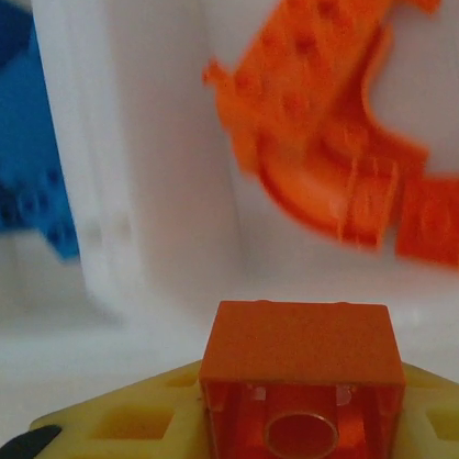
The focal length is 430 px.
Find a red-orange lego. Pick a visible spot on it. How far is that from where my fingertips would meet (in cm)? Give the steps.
Where the fingertips would meet: pixel (300, 381), depth ≈ 9.4 cm
Red-orange lego: pixel (302, 380), depth ≈ 6.8 cm
Forward = object depth - fingertip depth = 6.8 - 9.4 = -2.6 cm
Right of the fingertips ≈ 0.0 cm
Down from the fingertips ≈ -0.9 cm
Straight-line distance = sqrt(forward^2 + right^2 + down^2) = sqrt((-2.6)^2 + 0.0^2 + (-0.9)^2) = 2.8 cm
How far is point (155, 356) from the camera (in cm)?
16.5
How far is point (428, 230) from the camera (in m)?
0.15
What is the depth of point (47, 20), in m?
0.12
